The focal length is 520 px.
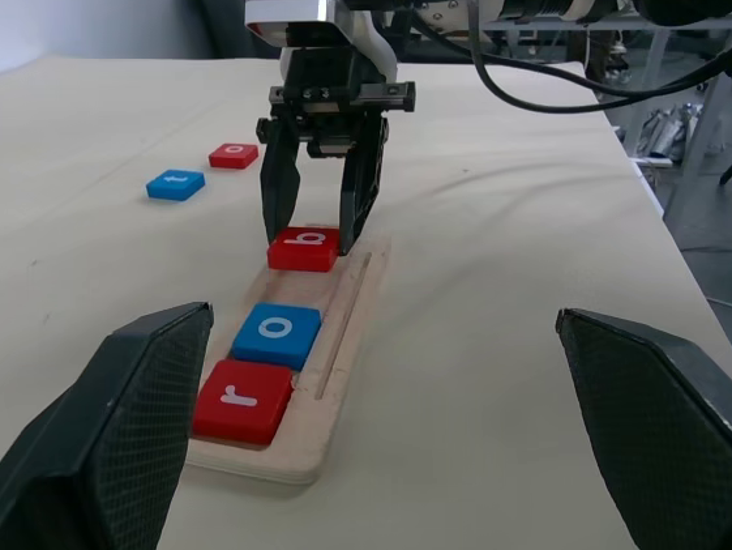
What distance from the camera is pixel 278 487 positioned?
0.556 ft

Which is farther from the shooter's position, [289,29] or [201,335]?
[289,29]

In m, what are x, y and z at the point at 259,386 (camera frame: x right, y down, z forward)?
(-0.041, 0.042, 0.195)

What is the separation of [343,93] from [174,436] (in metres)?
0.208

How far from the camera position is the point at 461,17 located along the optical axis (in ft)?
0.879

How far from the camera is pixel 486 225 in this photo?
1.088ft

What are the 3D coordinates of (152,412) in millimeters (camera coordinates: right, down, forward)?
(-30, 19, 71)

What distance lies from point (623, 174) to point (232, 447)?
0.357 m

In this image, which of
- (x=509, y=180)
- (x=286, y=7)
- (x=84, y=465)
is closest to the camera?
(x=84, y=465)

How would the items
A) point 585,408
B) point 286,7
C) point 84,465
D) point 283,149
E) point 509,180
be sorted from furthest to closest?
point 509,180 → point 283,149 → point 286,7 → point 585,408 → point 84,465

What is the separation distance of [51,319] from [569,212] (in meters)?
0.314

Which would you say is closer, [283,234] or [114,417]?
[114,417]

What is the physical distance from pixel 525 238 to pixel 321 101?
5.82 inches

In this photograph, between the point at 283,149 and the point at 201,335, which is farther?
the point at 283,149

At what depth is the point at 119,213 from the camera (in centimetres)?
35.2

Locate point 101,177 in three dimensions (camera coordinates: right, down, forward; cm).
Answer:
(-21.2, -7.9, 40.8)

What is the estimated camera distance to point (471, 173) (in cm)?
40.4

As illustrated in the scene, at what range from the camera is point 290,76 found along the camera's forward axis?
259 millimetres

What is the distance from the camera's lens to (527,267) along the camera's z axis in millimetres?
291

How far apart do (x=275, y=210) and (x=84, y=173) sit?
231mm

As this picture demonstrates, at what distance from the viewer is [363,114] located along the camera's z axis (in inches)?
10.72

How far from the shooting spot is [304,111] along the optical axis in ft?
0.884
